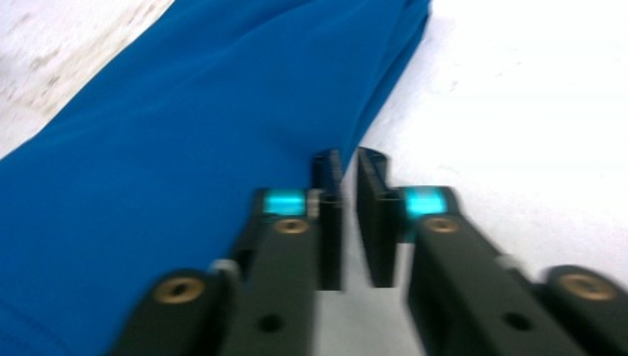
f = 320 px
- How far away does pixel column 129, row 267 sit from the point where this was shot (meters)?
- The camera is 0.110 meters from pixel column 129, row 267.
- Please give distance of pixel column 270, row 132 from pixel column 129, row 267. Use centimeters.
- Just about 7.1 centimeters.
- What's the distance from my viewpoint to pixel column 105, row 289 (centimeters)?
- Approximately 10.6 centimeters.
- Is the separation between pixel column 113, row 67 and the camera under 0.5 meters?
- Yes.
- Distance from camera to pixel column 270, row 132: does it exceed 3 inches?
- Yes.
